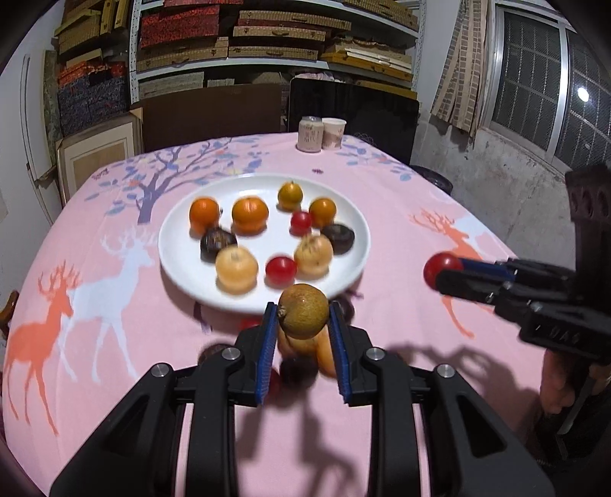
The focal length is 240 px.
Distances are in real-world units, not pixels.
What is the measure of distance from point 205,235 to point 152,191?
0.239 meters

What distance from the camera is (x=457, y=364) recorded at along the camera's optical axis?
185 millimetres

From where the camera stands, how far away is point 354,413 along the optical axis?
0.155m

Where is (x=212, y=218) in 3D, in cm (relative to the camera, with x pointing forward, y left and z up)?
(27.4, 11.0, 4.2)

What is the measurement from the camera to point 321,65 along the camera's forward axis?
3.683ft

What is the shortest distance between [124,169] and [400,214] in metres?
0.656

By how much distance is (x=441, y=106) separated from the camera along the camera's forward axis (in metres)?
1.182

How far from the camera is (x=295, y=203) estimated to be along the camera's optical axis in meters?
0.334

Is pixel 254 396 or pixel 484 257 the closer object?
pixel 254 396

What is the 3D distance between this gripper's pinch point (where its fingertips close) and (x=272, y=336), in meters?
0.035

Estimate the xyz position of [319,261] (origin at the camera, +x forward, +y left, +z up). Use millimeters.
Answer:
(237, -17, -10)

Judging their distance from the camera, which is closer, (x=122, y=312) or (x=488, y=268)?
(x=488, y=268)

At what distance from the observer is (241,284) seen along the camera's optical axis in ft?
0.712

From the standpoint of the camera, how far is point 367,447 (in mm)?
131

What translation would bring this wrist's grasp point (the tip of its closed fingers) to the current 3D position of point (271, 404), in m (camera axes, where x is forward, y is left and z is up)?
(0.027, 0.024, -0.087)

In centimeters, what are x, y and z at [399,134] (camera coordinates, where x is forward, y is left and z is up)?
(148.8, -72.4, 87.4)

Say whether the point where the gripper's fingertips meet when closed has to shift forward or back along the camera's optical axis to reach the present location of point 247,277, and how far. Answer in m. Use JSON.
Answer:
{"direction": "forward", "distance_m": 0.087}

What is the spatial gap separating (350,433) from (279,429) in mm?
56

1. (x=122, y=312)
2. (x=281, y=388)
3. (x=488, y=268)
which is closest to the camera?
(x=488, y=268)

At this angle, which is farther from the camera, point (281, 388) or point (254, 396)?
point (281, 388)

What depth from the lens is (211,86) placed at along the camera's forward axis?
103.5cm

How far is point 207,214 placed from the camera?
10.56 inches

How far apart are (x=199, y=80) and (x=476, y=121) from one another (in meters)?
1.696

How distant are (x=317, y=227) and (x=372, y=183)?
8.93 inches

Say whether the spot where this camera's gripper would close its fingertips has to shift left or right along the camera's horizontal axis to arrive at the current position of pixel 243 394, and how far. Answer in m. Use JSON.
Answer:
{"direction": "left", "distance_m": 0.019}

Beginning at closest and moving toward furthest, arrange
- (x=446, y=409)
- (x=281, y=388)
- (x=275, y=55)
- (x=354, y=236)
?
(x=446, y=409) < (x=281, y=388) < (x=354, y=236) < (x=275, y=55)

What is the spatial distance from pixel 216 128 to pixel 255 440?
1.412m
